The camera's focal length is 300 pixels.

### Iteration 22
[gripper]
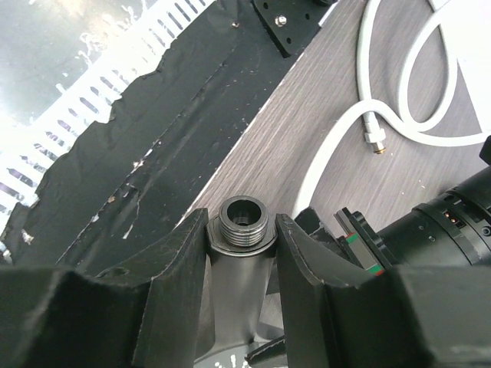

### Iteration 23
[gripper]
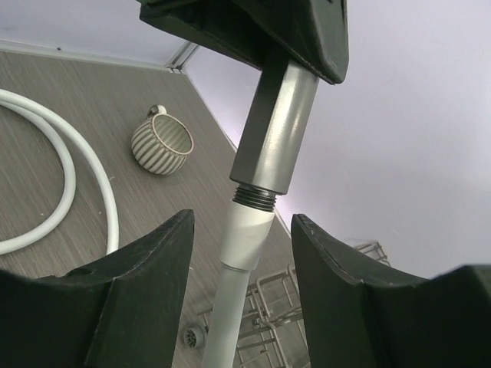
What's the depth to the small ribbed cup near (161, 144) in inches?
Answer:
19.0
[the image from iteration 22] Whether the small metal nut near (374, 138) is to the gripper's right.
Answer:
Yes.
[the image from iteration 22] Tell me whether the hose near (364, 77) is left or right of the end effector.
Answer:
right
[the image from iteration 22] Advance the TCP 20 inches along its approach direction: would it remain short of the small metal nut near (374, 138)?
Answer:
No.
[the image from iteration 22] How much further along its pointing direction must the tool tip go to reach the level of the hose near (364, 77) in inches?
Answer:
10.4
